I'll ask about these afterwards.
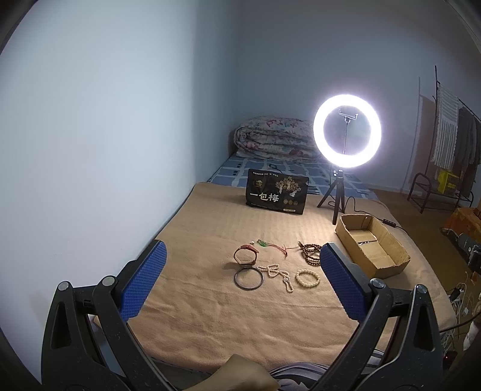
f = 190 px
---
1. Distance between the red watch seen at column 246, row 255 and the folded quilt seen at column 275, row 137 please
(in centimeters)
They're about 107 centimetres apart.
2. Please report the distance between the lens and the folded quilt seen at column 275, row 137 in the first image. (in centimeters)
135 centimetres, roughly.
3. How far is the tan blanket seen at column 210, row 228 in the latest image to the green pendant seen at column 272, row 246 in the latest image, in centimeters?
Roughly 20 centimetres.
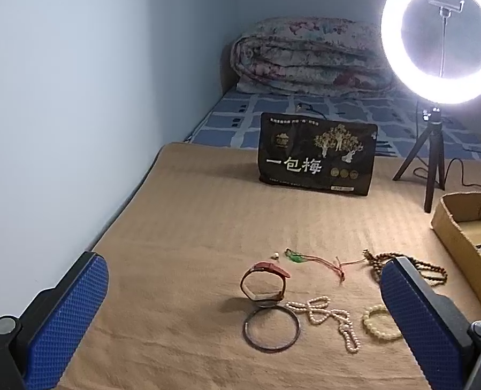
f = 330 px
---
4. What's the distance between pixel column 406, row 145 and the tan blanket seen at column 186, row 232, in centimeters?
It's about 72 centimetres.
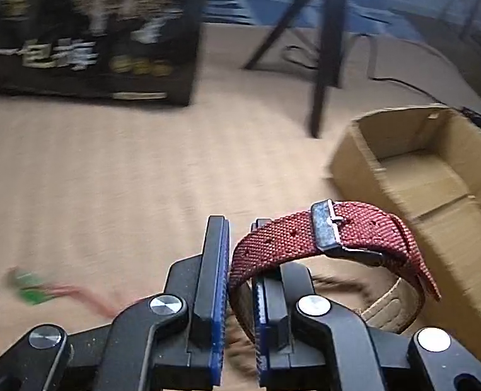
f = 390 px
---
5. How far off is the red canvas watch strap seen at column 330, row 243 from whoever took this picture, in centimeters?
It's about 9 centimetres away.
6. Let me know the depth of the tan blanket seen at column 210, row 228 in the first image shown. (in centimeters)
About 59 centimetres from the camera.
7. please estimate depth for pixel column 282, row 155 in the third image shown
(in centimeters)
I'd say 37 centimetres.
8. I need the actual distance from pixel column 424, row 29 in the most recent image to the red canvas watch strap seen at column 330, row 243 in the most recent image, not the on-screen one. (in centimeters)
~204 centimetres
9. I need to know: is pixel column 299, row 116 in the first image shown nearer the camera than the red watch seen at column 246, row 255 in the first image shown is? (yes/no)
no
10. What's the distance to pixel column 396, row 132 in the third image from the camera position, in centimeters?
37 centimetres.
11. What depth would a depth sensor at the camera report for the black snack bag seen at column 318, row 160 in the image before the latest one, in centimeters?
Estimated at 64 centimetres.
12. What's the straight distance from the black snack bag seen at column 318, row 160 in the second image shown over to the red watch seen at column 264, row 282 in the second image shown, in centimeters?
That's roughly 29 centimetres.
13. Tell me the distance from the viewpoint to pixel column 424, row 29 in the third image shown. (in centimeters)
Around 170 centimetres.
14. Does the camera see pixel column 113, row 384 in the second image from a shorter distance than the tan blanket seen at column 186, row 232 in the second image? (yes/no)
yes
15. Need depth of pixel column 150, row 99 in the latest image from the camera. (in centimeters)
Around 37 centimetres.
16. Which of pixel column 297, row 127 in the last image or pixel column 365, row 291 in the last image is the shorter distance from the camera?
Pixel column 365, row 291 in the last image is nearer.
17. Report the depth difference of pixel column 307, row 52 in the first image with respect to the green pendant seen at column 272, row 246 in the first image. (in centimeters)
86 centimetres behind.
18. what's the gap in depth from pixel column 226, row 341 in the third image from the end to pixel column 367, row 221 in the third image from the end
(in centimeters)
I'd say 31 centimetres.
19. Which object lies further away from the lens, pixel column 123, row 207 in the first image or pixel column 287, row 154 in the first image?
Pixel column 287, row 154 in the first image is more distant.
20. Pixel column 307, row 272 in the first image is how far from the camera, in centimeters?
About 43 centimetres from the camera.
